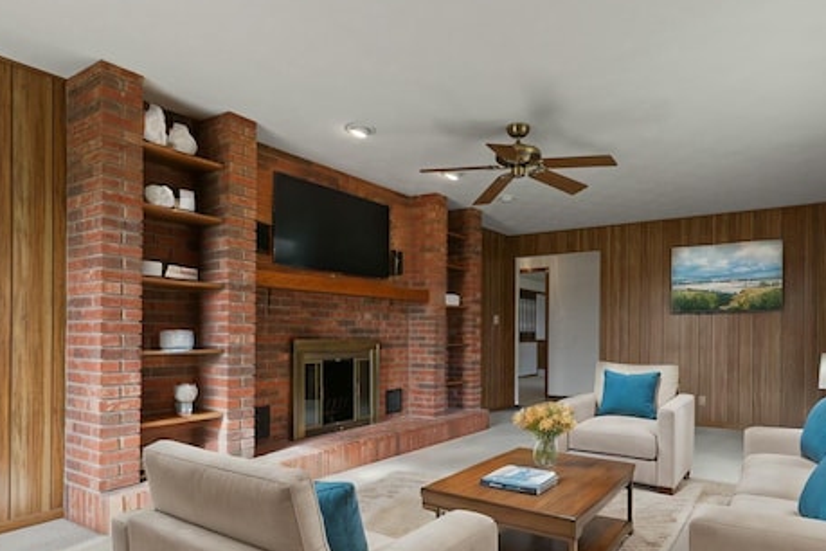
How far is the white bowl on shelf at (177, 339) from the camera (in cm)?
342.7
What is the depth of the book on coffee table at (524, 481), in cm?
253.3
